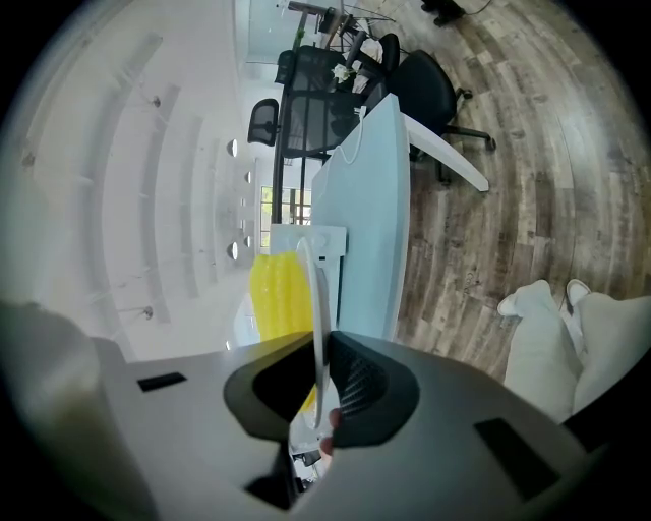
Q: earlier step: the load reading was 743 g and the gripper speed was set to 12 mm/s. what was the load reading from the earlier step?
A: it was 743 g.
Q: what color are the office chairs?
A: they're black.
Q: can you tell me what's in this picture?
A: it's a sideways fisheye view of an office-like room, with a gripper around a thin white object, a bright yellow ridged item, a pale blue table, dark chairs and someone's legs on a wood-look floor.
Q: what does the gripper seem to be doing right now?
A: it seems to be holding or moving a thin white object with a curved edge at a table.
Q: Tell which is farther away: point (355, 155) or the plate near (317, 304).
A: Looks like point (355, 155).
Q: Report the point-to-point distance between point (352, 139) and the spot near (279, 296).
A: The distance is about 57.8 cm.
